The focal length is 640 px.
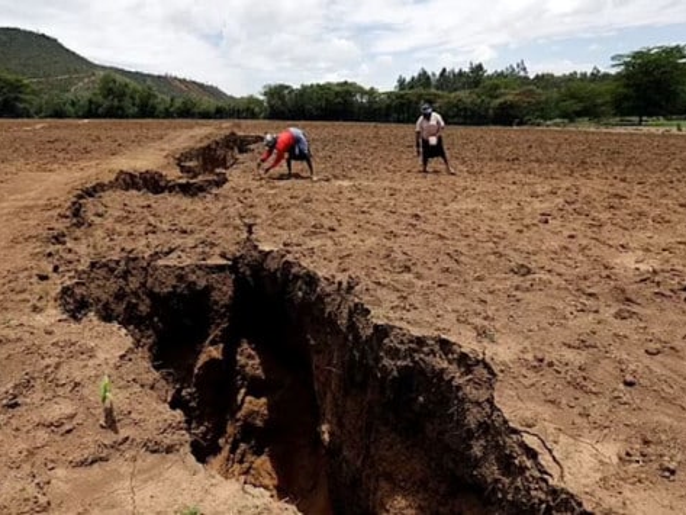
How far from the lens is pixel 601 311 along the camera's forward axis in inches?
205

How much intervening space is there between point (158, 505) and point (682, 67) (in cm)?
5490

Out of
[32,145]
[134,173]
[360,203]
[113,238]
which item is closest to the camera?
[113,238]

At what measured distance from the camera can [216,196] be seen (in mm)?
10294

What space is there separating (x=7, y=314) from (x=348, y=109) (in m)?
55.1

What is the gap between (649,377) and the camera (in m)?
4.15

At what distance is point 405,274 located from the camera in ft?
19.6

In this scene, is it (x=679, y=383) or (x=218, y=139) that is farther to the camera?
(x=218, y=139)

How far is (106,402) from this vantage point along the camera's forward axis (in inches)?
162

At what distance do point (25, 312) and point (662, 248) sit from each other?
6.31 metres

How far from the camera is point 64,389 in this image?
4.29 meters

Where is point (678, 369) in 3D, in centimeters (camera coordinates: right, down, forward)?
(218, 73, 427)

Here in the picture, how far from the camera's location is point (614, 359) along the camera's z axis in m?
4.38

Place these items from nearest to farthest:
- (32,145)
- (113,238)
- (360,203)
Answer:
1. (113,238)
2. (360,203)
3. (32,145)

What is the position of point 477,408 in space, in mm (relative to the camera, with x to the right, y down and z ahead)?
(830, 931, 3984)

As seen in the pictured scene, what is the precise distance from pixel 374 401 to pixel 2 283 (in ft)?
12.0

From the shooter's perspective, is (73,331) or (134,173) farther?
(134,173)

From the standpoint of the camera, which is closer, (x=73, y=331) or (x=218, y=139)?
(x=73, y=331)

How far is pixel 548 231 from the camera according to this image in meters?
7.71

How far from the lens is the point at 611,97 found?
52197mm

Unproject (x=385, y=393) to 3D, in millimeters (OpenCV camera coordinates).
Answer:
(321, 1050, 4937)

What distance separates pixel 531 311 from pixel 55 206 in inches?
264

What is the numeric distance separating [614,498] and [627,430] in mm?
607
